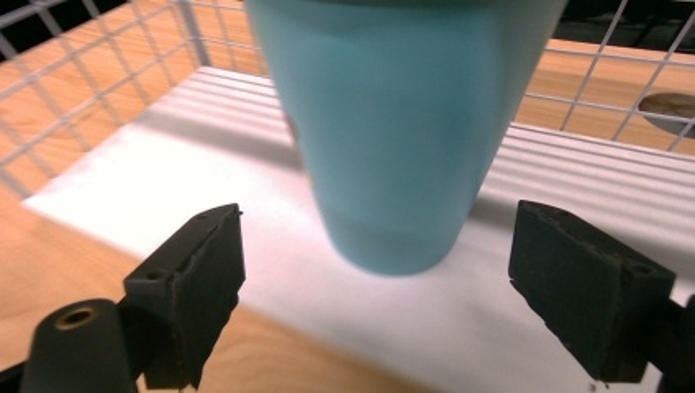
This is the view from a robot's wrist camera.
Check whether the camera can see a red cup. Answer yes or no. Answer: No
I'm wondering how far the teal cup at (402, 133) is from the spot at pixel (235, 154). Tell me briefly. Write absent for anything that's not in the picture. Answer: The spot at pixel (235, 154) and the teal cup at (402, 133) are 15.9 centimeters apart.
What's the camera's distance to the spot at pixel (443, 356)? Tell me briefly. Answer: Along the camera's viewing axis, the spot at pixel (443, 356) is 13.6 centimeters out.
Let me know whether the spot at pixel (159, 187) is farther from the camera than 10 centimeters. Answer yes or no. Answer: Yes
